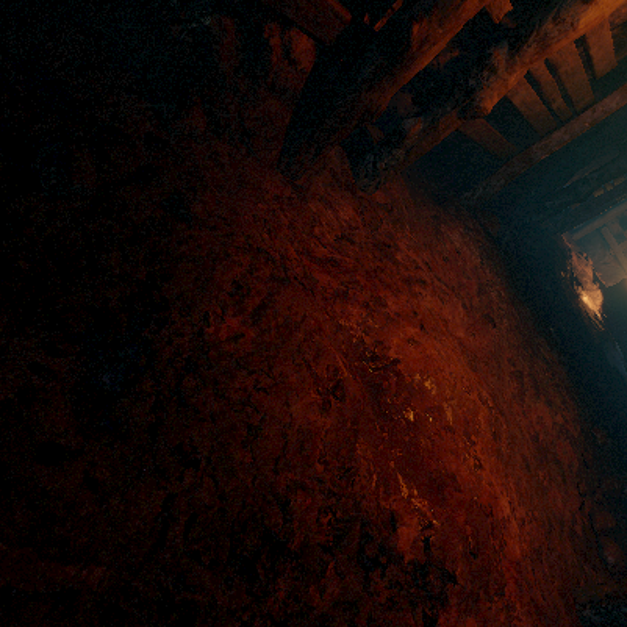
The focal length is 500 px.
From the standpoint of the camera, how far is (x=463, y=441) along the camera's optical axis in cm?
338

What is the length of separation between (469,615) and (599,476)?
4056 millimetres

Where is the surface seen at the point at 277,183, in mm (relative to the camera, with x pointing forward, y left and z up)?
(3638, 237, 913)

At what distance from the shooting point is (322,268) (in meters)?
3.51

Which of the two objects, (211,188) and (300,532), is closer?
(300,532)

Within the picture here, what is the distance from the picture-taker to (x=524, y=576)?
3.21 meters

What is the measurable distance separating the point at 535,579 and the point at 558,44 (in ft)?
12.9

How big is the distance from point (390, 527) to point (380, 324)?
1453mm

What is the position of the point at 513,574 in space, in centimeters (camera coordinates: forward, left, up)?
(311, -132, -173)

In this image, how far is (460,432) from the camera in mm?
3414

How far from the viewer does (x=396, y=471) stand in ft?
9.03

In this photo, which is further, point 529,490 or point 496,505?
point 529,490

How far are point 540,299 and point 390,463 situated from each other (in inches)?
247

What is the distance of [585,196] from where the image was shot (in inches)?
347

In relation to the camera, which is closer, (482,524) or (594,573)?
(482,524)

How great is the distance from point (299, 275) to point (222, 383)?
3.68ft

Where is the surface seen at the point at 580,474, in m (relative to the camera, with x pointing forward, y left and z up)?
(5.14, -2.95, -1.78)

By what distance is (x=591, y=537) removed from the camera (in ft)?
15.5

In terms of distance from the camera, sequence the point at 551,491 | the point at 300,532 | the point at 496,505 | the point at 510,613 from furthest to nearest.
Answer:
1. the point at 551,491
2. the point at 496,505
3. the point at 510,613
4. the point at 300,532

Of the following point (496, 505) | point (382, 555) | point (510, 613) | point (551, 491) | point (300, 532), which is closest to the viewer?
point (300, 532)

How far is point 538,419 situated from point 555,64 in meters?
3.58

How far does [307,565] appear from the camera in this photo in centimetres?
215

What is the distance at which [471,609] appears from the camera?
2.66 m
